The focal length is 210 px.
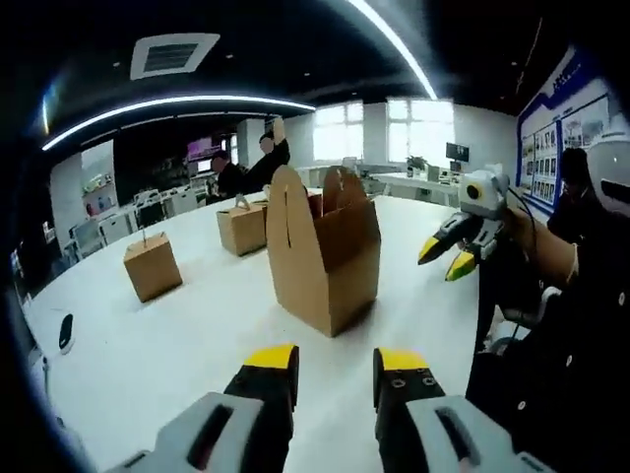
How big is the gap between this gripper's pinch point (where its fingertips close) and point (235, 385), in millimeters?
68

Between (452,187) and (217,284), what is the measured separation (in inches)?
86.07

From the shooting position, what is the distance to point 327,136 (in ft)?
16.00

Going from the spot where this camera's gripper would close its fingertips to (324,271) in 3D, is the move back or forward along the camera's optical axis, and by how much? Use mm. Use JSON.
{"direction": "forward", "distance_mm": 56}

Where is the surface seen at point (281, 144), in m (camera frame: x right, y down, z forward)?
(-0.414, -0.919, 1.542)

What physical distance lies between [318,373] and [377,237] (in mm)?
156

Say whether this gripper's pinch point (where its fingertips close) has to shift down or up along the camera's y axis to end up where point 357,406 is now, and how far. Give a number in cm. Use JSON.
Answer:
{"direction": "down", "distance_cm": 7.7}

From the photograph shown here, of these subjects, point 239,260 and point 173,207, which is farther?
point 173,207

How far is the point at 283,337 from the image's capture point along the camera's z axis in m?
0.21

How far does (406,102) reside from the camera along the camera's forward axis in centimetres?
353.6

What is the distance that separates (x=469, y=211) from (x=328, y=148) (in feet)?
17.86

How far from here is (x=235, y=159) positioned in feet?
17.52

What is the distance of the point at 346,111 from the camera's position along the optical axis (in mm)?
4343

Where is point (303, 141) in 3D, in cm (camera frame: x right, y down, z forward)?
(-75.7, -320.1, 528.4)

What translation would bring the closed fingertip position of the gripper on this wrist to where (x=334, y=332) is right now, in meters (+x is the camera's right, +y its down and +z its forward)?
(0.007, 0.034, 0.088)

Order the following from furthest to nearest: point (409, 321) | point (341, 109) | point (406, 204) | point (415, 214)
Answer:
1. point (341, 109)
2. point (406, 204)
3. point (415, 214)
4. point (409, 321)

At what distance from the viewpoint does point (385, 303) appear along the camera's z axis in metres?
0.26

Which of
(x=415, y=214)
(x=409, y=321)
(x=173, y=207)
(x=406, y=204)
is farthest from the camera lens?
(x=173, y=207)

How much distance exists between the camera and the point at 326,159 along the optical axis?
512.9 centimetres

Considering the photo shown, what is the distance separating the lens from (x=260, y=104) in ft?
13.60

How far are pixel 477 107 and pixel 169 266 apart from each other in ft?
16.69

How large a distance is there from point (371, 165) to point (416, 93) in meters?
2.13

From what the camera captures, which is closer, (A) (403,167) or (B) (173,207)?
(B) (173,207)

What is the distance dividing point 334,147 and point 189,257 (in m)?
5.30

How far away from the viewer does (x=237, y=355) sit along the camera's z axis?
0.612 feet

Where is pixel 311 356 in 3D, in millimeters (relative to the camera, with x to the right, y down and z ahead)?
(-19, 104, 192)

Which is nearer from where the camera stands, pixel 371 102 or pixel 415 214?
pixel 415 214
